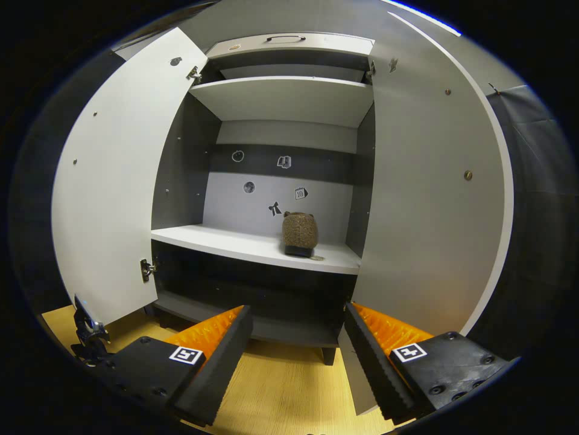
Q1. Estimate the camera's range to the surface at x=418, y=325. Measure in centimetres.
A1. 12.0 cm

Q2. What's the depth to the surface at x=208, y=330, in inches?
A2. 3.8 in

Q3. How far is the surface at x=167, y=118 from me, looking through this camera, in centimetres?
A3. 33.8 cm

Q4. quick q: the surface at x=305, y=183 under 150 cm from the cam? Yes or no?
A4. Yes

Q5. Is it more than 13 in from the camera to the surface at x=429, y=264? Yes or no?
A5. No

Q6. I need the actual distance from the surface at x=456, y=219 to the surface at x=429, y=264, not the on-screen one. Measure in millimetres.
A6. 55 mm

